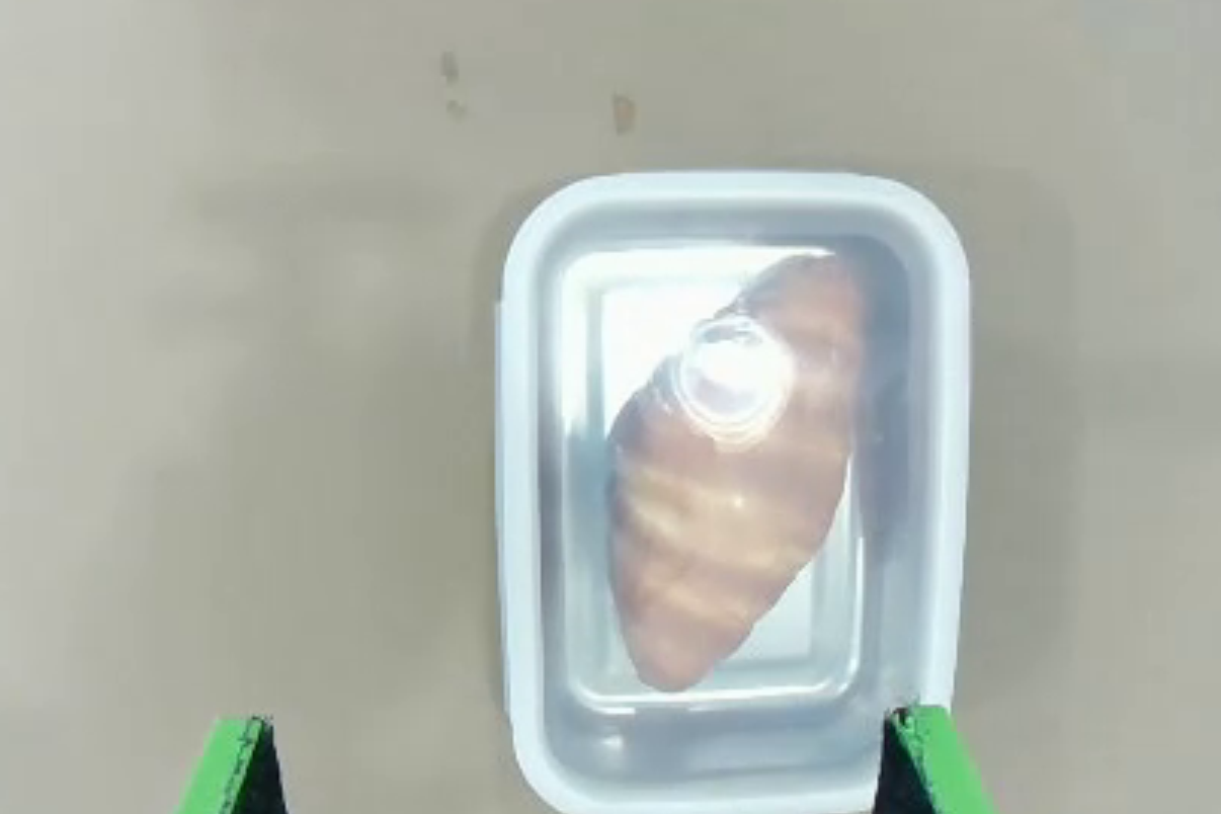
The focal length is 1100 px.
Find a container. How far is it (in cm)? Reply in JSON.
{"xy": [721, 721], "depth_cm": 37.4}
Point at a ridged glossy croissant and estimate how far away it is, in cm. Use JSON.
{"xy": [730, 508], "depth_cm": 31.8}
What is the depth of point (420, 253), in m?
0.35
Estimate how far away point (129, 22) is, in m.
0.34
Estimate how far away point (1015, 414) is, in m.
0.36
